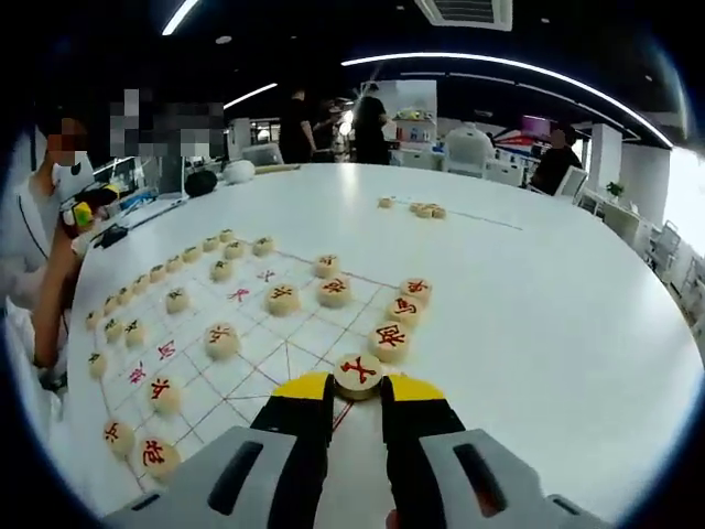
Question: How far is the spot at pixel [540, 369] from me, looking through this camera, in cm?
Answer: Approximately 11.3 centimetres

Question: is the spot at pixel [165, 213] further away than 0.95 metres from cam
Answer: No

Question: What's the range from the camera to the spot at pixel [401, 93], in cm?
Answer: Approximately 320.6 centimetres

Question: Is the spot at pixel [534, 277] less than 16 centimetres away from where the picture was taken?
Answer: No

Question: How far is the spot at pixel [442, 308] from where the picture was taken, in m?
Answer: Approximately 0.177 metres

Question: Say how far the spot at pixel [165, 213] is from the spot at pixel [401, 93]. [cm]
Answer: Approximately 416.4 centimetres

